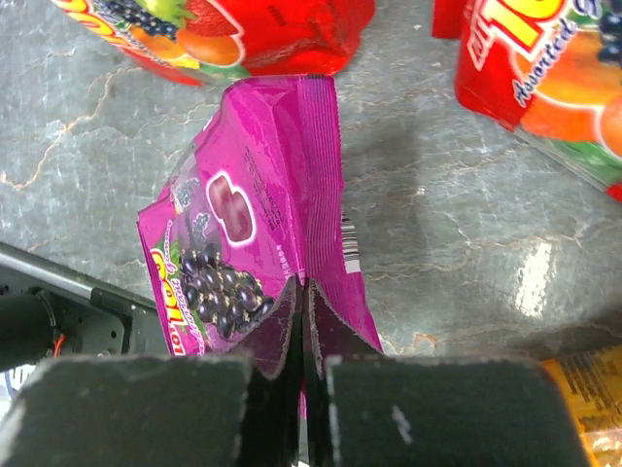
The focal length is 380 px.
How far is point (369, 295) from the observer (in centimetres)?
23.7

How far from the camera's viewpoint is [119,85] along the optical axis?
1.012 feet

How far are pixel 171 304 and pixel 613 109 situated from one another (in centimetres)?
23.4

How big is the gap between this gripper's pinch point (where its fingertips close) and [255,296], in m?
0.03

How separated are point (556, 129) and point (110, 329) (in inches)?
13.00

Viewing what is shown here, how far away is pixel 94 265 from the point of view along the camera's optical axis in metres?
0.33

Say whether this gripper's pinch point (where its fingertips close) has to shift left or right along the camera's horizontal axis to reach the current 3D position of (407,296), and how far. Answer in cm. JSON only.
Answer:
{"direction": "right", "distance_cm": 6.1}

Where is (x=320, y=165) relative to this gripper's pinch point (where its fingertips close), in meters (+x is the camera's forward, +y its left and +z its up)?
(0.002, -0.006, 0.048)

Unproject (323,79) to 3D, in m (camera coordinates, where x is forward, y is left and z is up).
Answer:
(0.150, -0.006, 0.061)

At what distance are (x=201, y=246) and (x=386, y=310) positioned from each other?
0.385ft

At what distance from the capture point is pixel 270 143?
14.2 centimetres

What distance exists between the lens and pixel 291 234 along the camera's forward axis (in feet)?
0.48

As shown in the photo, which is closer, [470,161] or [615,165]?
[615,165]

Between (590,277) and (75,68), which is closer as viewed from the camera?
(590,277)

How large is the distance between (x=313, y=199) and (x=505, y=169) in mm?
123

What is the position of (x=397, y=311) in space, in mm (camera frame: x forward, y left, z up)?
(231, -54, -47)

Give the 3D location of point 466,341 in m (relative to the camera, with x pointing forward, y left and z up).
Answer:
(0.217, -0.091, -0.062)

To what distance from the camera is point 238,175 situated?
163mm

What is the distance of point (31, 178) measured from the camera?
35.3 cm

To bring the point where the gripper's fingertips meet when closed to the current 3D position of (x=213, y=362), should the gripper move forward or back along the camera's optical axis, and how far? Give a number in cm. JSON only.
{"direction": "back", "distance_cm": 11.5}

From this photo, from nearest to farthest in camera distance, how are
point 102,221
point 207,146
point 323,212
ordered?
point 323,212, point 207,146, point 102,221

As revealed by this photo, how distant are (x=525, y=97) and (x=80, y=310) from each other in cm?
35.1

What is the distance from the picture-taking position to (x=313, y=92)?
5.87 inches

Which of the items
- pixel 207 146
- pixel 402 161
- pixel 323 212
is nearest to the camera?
pixel 323 212

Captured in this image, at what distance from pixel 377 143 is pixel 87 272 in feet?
0.88

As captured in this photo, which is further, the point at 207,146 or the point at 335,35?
the point at 335,35

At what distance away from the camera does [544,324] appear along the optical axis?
0.20m
